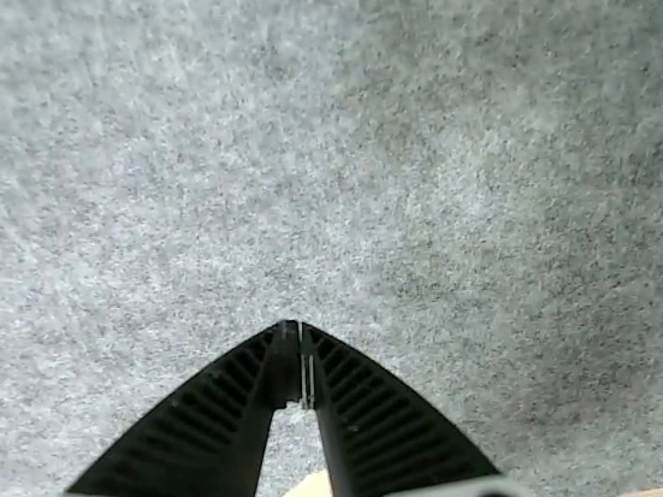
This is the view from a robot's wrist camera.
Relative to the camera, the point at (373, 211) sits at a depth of 0.17 m.
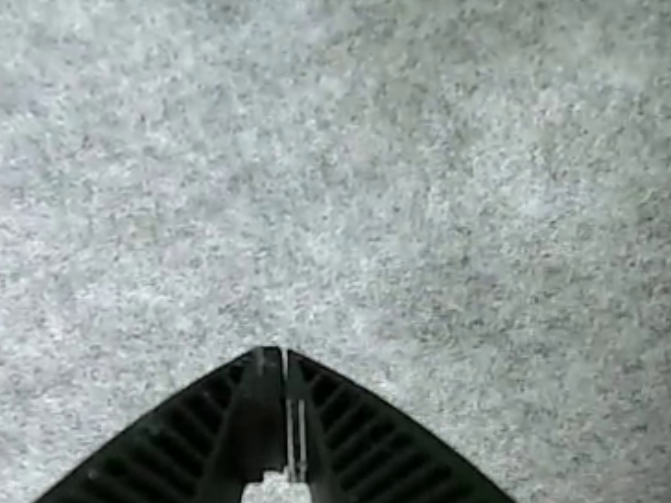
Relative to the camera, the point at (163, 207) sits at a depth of 0.17 m.
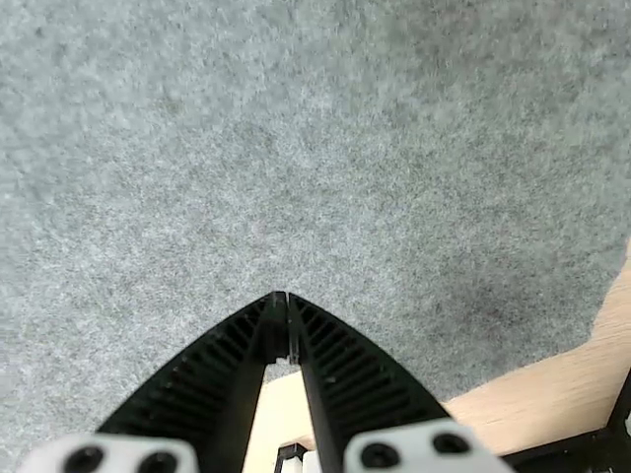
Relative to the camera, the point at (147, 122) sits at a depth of 0.24 m.
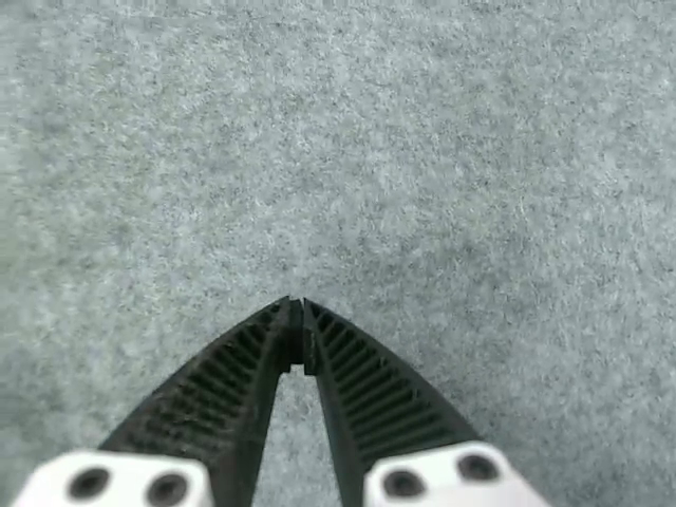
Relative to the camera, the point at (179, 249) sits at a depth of 0.12 m.
